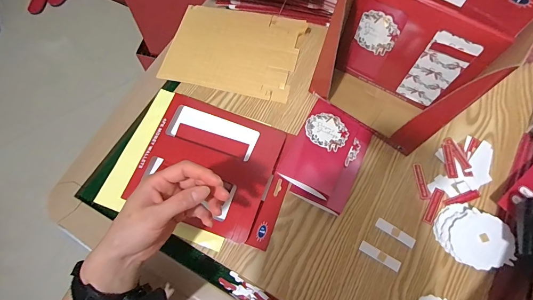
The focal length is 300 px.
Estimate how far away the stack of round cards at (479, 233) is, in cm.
43.4
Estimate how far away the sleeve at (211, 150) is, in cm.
47.4
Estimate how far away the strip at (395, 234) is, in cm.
45.0
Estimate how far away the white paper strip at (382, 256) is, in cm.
43.6
